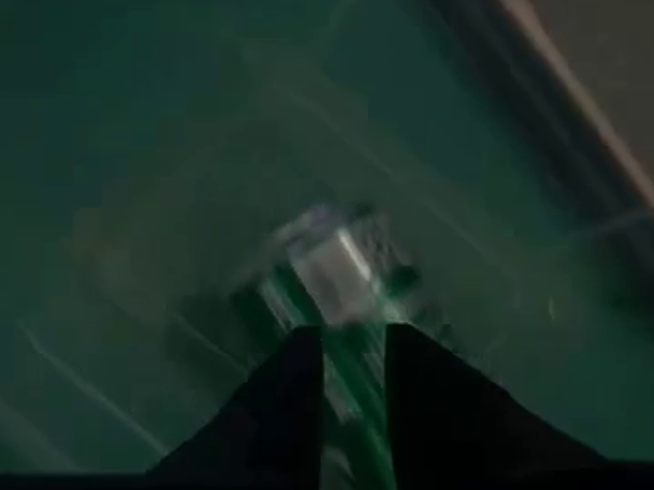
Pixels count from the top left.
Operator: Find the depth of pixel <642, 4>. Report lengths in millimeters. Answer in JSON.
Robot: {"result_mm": 307}
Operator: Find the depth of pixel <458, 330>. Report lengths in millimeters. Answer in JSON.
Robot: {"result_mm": 267}
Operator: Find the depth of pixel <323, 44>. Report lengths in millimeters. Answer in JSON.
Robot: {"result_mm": 274}
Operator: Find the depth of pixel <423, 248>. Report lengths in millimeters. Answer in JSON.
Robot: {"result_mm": 269}
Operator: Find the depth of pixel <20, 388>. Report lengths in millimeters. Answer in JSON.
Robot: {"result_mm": 229}
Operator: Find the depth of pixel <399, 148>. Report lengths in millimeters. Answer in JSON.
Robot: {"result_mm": 274}
